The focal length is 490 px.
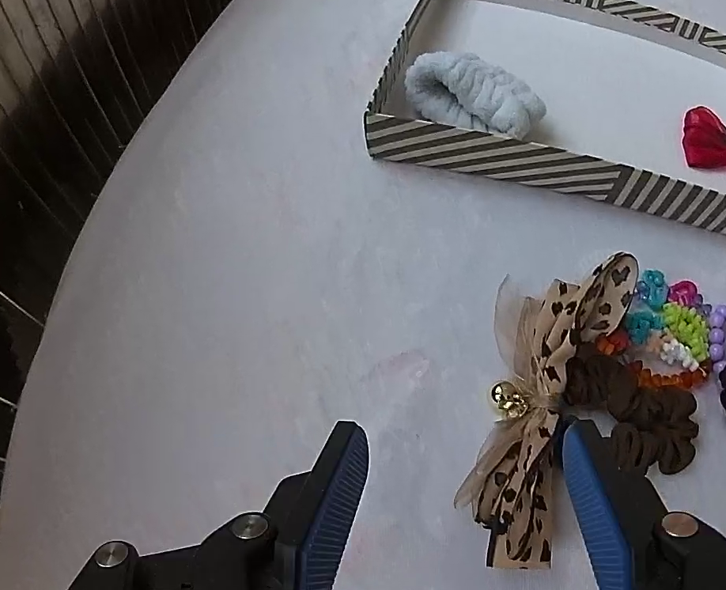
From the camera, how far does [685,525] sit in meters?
0.06

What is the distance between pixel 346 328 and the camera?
23.8 cm

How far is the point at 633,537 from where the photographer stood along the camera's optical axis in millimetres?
65

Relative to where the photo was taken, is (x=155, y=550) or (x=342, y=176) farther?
(x=342, y=176)

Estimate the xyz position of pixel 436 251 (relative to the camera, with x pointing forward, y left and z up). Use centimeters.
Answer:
(25.3, -3.9, 2.3)

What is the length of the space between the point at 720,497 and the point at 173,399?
278mm

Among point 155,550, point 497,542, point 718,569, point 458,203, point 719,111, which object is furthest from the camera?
point 719,111

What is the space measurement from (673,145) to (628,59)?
10.4 centimetres

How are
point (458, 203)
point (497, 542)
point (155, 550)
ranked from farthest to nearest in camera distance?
point (458, 203) > point (155, 550) > point (497, 542)

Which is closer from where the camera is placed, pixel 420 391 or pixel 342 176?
pixel 420 391

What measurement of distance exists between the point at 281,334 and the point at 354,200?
0.286 ft

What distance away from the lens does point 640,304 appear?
8.92 inches

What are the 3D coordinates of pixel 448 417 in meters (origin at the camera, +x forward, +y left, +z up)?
(0.213, -0.038, -0.055)

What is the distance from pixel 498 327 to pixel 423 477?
0.262ft

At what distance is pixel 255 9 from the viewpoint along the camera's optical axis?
1.265 feet

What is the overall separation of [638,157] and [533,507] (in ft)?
0.78

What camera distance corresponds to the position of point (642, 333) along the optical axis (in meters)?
0.20

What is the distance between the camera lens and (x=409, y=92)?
0.926 ft

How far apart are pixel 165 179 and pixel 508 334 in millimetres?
233

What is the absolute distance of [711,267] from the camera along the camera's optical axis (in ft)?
0.77

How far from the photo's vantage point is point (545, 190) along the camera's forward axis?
266mm

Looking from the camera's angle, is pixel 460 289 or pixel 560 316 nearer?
pixel 560 316

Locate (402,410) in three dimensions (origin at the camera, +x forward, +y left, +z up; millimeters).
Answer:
(216, -17, -52)
